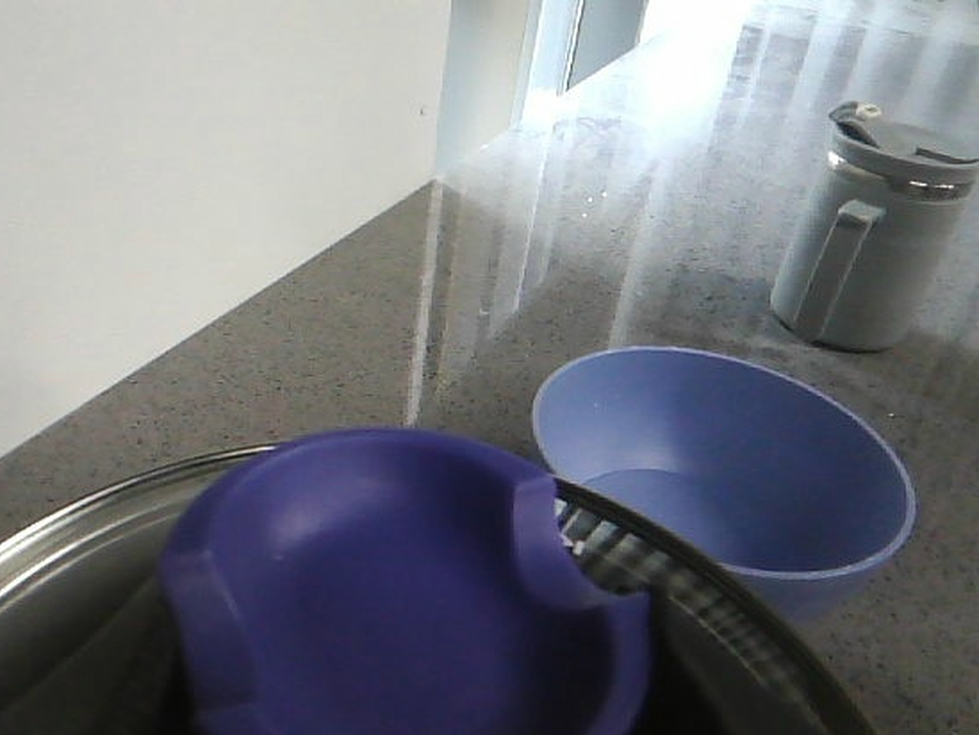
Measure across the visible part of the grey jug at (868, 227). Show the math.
True size ≈ 14.0 cm
Edges: (821, 342), (911, 125)
Apparent size = sqrt((911 - 821)^2 + (342 - 125)^2) = 235 px
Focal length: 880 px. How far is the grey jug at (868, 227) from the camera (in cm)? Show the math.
Distance = focal length * true size / apparent size = 880 * 14.0 / 235 = 52.4 cm
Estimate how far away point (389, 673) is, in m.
0.11
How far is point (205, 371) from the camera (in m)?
0.47
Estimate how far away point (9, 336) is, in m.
0.38
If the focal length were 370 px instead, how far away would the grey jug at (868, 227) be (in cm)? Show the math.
Distance = focal length * true size / apparent size = 370 * 14.0 / 235 = 22.0 cm
